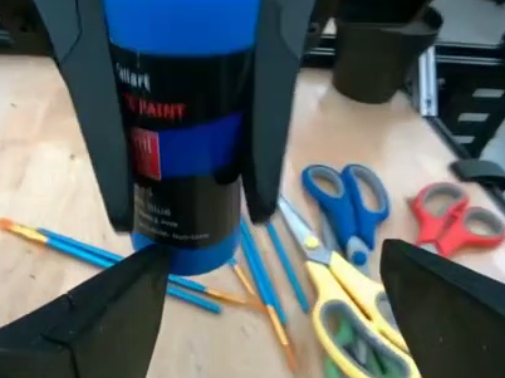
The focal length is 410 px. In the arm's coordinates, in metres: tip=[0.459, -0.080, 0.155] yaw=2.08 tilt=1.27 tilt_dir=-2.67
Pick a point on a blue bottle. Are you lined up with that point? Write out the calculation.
Blue bottle: pixel (177, 116)
Going straight down, the gripper lands at: (270, 252)
Offset right in the image ≈ -0.027 m
Offset up in the image ≈ 0.003 m
Image right, in the arm's axes = (cos(yaw), sin(yaw)) = (cos(2.08), sin(2.08)) = (-0.487, 0.873)
Image up, in the arm's axes = (-sin(yaw), cos(yaw)) = (-0.873, -0.487)
Move = offset right × image right + offset up × image up = -0.027 × (-0.487, 0.873) + 0.003 × (-0.873, -0.487) = (0.011, -0.025) m
Target = tip + move = (0.459, -0.080) + (0.011, -0.025) = (0.470, -0.105) m
Distance to move = √(0.011² + (-0.025)²) = 0.027 m
Lined up (within 0.02 m)? 0.027 ≥ 0.02, so no
